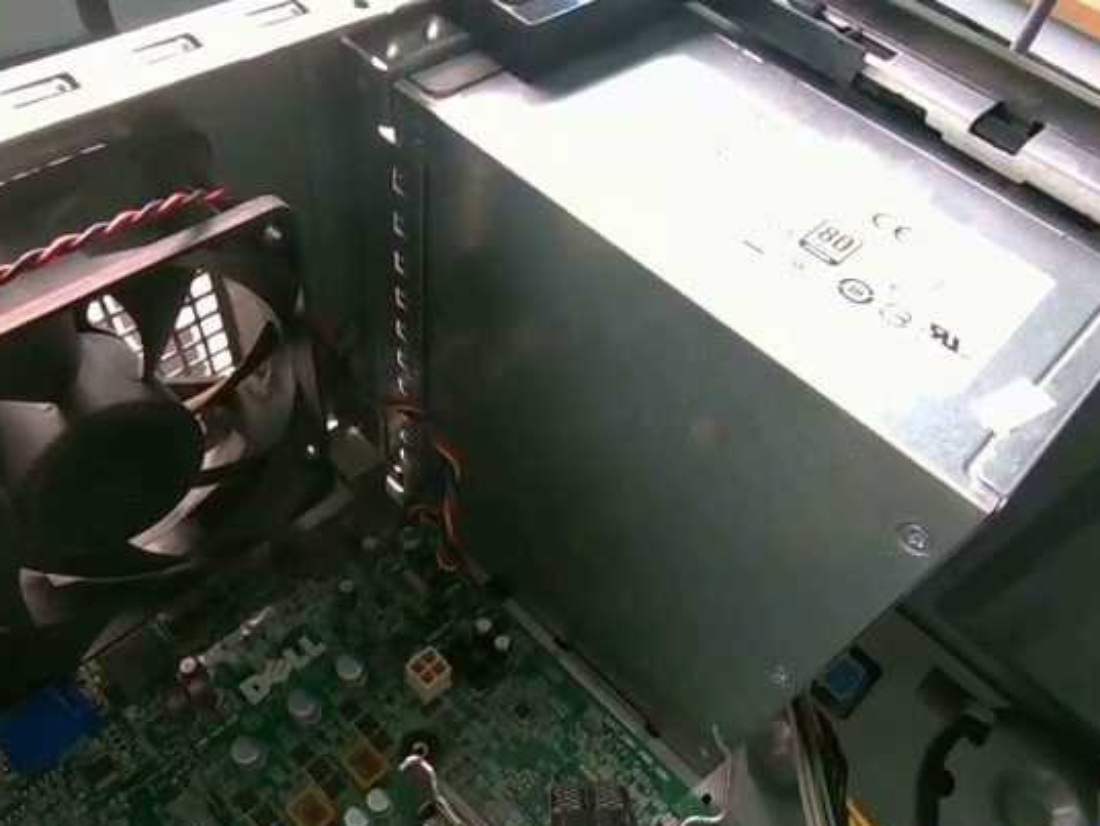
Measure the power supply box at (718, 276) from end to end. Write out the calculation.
Physical span ≈ 16.7 cm
Edges: (468, 543), (873, 112)
Span in pixels = √((873 - 468)² + (543 - 112)²) = 591 px
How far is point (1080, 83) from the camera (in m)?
0.163
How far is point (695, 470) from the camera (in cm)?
16.6
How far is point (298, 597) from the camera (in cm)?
25.2
